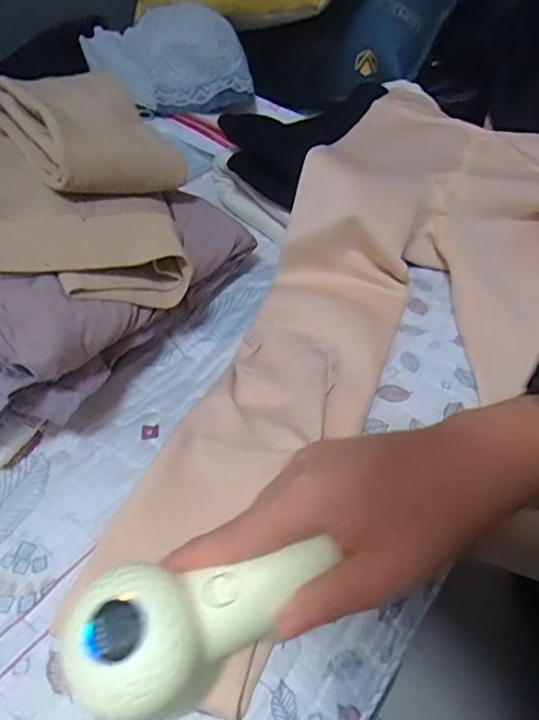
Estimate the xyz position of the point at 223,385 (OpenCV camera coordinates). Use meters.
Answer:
(-0.033, 0.019, 0.402)

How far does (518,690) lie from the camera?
62.6 cm

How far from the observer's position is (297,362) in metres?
0.417

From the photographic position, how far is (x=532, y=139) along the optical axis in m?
0.615

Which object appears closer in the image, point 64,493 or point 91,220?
point 64,493

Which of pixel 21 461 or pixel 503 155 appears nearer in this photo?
pixel 21 461

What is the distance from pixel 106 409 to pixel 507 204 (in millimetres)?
410

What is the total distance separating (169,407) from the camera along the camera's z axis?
1.349 feet

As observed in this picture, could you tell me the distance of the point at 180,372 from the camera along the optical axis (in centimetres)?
44.2

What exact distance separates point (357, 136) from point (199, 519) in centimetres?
41.8

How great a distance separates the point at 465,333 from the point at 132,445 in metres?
0.273

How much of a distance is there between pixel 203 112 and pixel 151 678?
2.110 feet

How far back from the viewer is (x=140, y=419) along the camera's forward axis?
1.320 ft

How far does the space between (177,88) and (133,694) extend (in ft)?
2.144

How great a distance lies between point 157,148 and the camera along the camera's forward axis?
1.506 feet

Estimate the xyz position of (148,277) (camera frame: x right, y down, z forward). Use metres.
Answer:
(-0.089, -0.061, 0.410)

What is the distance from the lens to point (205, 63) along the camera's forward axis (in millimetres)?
673

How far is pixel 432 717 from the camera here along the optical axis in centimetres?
61.7

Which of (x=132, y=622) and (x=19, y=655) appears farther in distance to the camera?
(x=19, y=655)

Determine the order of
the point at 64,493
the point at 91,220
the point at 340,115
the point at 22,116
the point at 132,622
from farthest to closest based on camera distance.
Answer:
the point at 340,115, the point at 22,116, the point at 91,220, the point at 64,493, the point at 132,622

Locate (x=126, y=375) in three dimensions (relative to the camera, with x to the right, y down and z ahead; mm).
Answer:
(-113, 12, 440)

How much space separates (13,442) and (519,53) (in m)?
0.985

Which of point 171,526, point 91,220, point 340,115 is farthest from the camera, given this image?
point 340,115
